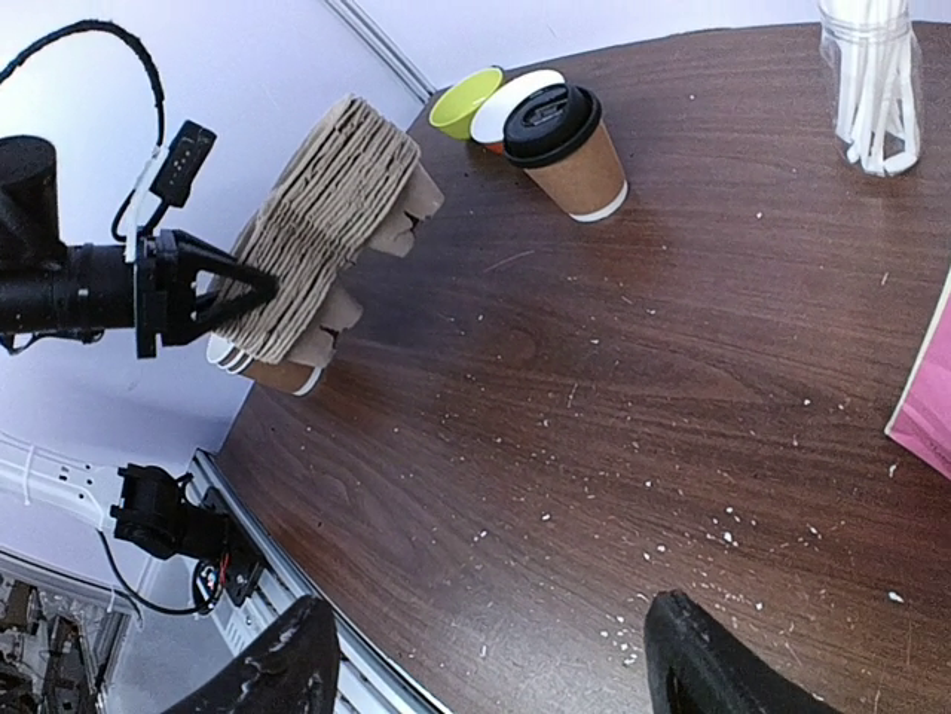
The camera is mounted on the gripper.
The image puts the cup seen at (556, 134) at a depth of 35 cm.
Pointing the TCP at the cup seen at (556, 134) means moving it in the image up.
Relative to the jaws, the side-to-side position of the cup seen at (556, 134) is 5 cm right.
